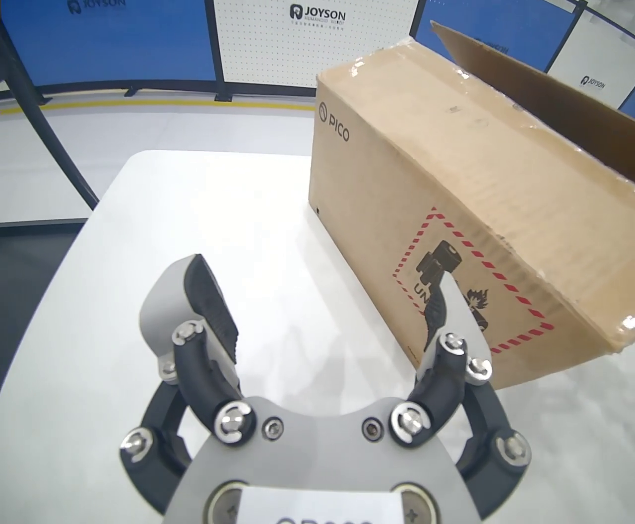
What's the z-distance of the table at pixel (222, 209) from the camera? The table at pixel (222, 209) has a depth from the camera of 0.338 m.
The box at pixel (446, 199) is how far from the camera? The box at pixel (446, 199) lies at roughly 0.149 m from the camera.
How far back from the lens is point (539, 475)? The distance from the camera to point (539, 475) comes out to 0.188 m.
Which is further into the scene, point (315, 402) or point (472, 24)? Depth comparison of point (315, 402) and point (472, 24): the farther is point (472, 24).
